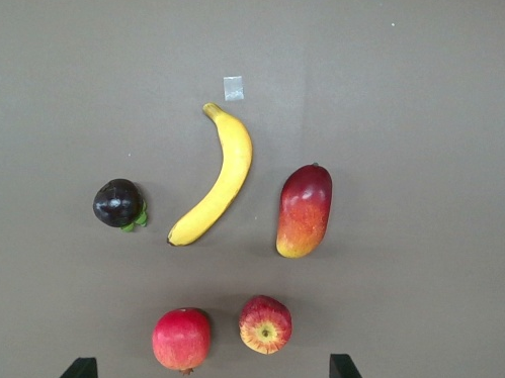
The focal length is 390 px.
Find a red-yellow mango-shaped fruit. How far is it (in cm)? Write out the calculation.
Location: (306, 194)
Edges: (299, 256), (309, 165)
Size in the image = √((309 - 299)² + (256 - 165)²) = 92 px
Physical size ≈ 11.4 cm
Depth = focal length · physical size / size in the image = 390 · 11.4 / 92 = 48.3 cm
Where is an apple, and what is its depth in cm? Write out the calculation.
Location: (265, 318)
Edges: (240, 312), (289, 337)
Size in the image = √((289 - 240)² + (337 - 312)²) = 55 px
Physical size ≈ 6.9 cm
Depth = focal length · physical size / size in the image = 390 · 6.9 / 55 = 48.9 cm
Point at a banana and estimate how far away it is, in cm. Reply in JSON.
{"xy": [202, 216], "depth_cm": 49.9}
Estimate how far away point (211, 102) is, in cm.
51.1
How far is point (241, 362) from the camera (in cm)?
56.5
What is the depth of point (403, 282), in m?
0.538
